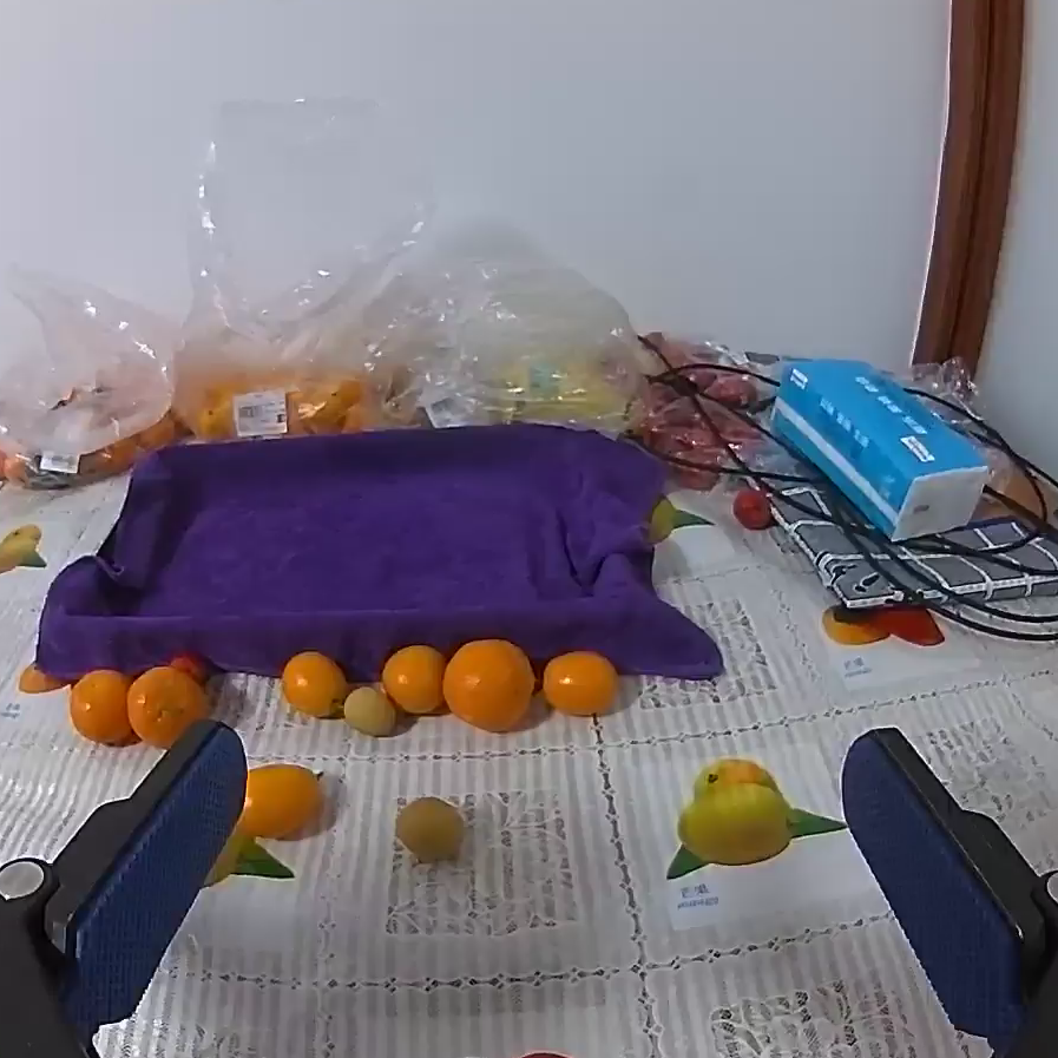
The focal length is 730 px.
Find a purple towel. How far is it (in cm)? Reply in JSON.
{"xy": [244, 554], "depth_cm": 45.5}
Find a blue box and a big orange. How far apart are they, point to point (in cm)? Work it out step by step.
Blue box: at (893, 459), depth: about 42.9 cm
Big orange: at (486, 677), depth: about 33.2 cm
Offset in the image plane: about 27.6 cm
Depth offset = 42.9 - 33.2 = 9.7 cm
Straight-line distance = sqrt(offset in the image plane^2 + depth offset^2) = sqrt(27.6^2 + 9.7^2) = 29.3 cm
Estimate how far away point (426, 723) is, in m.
0.35
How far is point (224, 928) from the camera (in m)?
0.25
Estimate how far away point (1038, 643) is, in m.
0.37
